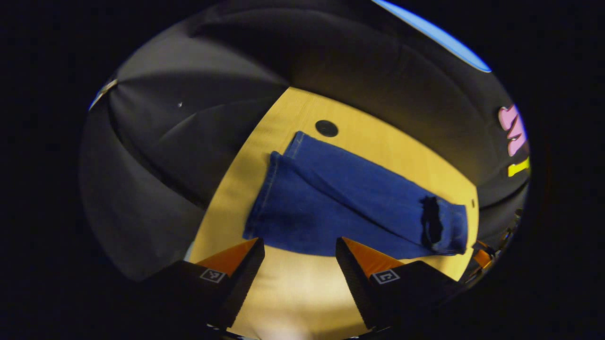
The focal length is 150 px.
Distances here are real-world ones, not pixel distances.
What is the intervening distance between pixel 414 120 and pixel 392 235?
13.76 inches

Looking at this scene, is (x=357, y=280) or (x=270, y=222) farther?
(x=270, y=222)

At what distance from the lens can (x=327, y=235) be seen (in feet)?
0.733

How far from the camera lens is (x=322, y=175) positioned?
27.2 centimetres

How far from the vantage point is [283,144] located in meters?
0.292

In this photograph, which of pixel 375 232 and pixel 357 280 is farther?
pixel 375 232

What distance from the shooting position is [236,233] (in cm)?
20.1

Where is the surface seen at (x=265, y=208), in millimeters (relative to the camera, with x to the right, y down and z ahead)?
(-57, 63, 226)

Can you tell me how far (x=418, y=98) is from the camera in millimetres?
233

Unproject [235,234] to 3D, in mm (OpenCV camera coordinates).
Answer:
(-102, 109, 199)

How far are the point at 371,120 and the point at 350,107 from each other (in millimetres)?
75

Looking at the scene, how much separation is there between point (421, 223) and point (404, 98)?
34.3cm

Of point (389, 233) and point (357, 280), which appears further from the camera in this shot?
point (389, 233)

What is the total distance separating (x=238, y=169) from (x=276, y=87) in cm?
29.3

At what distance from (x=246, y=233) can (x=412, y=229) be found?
339 mm

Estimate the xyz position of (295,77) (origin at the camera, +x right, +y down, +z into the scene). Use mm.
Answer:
(-18, -287, 327)

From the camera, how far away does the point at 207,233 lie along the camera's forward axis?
0.619 feet

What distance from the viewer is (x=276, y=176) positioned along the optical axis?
0.255 metres

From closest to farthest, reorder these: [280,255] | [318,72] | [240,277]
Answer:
[240,277]
[280,255]
[318,72]

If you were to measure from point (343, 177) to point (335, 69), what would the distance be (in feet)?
0.895

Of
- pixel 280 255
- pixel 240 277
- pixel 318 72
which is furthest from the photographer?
pixel 318 72

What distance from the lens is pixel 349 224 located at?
0.782 feet

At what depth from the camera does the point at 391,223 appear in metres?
0.249
